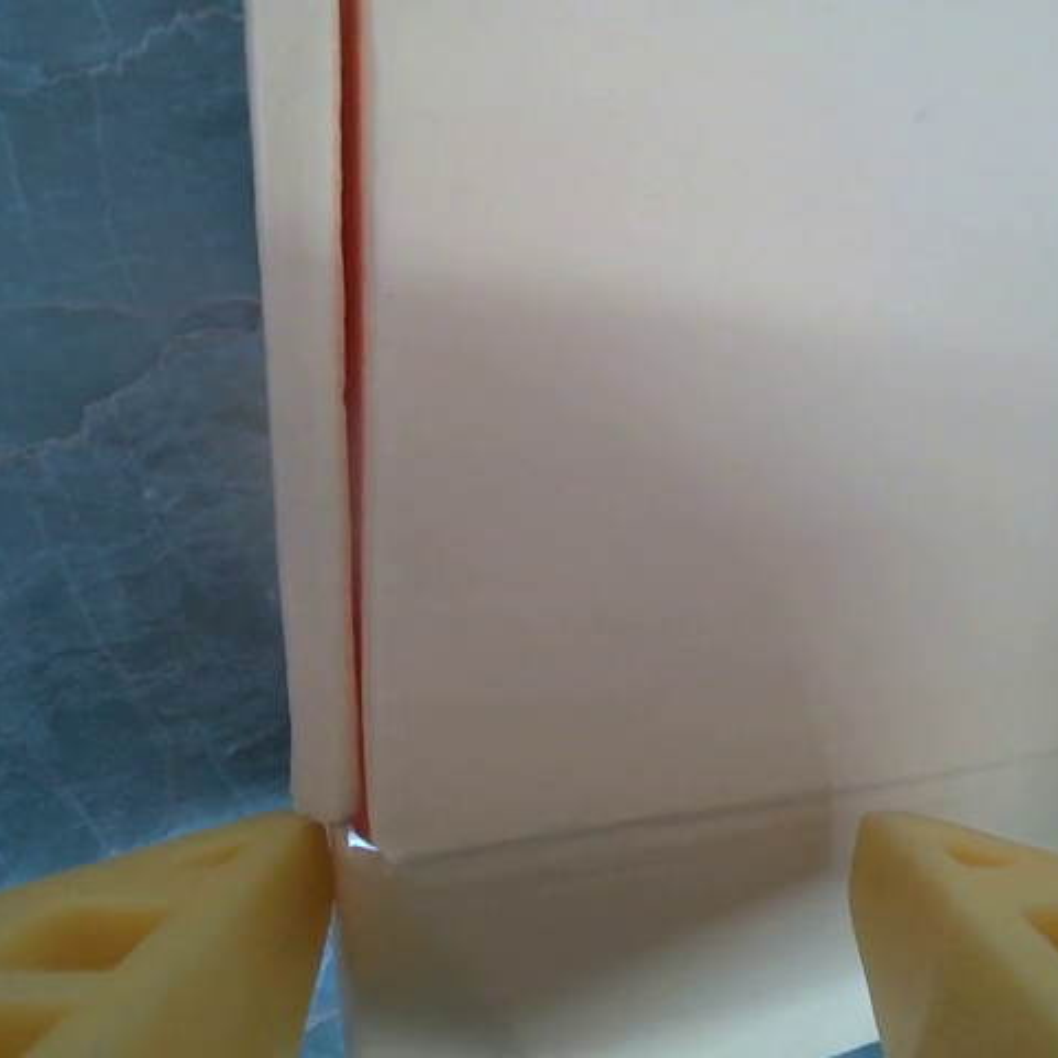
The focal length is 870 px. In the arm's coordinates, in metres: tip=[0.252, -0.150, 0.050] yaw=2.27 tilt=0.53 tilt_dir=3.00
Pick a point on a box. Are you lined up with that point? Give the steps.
Box: at (768, 441)
Spot straight below the gripper: (591, 851)
Gap right in the picture ≈ 0.017 m
Gap up in the picture ≈ 0.043 m
Picture right, in the arm's axes = (cos(yaw), sin(yaw)) = (cos(2.27), sin(2.27)) = (-0.644, 0.765)
Picture up, in the arm's axes = (-sin(yaw), cos(yaw)) = (-0.765, -0.644)
Move = gap right × picture right + gap up × picture up = 0.017 × (-0.644, 0.765) + 0.043 × (-0.765, -0.644) = (-0.044, -0.015) m
Target = tip + move = (0.252, -0.150) + (-0.044, -0.015) = (0.208, -0.165) m
Length of the move = √((-0.044)² + (-0.015)²) = 0.046 m
Lined up (within 0.02 m)? 0.046 ≥ 0.02, so no
